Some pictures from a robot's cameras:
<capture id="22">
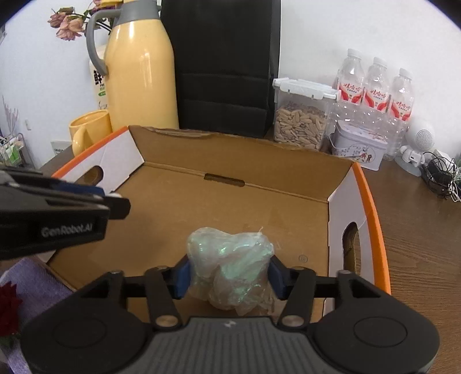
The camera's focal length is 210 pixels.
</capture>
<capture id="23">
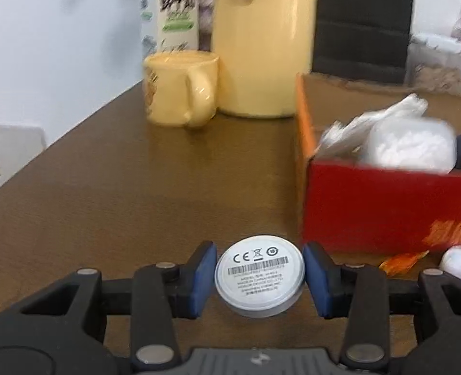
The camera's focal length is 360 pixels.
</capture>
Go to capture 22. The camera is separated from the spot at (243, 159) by 0.270 meters.
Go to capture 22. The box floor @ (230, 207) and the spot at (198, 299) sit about 0.125 meters from each other.
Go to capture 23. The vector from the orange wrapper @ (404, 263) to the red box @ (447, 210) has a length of 0.045 meters.
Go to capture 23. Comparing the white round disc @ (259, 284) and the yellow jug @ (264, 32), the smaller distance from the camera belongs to the white round disc.
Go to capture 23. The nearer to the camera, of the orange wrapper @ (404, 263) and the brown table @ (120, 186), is the orange wrapper.
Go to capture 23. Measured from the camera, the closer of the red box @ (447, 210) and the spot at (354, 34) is the red box @ (447, 210).
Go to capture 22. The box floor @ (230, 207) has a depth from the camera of 0.257 meters.
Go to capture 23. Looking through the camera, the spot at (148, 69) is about 0.412 meters away.
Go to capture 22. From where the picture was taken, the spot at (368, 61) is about 0.312 meters away.
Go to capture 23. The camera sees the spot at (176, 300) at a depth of 0.104 meters.
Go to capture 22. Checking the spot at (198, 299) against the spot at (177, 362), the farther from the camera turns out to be the spot at (198, 299).
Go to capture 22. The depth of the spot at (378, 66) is 0.299 meters.
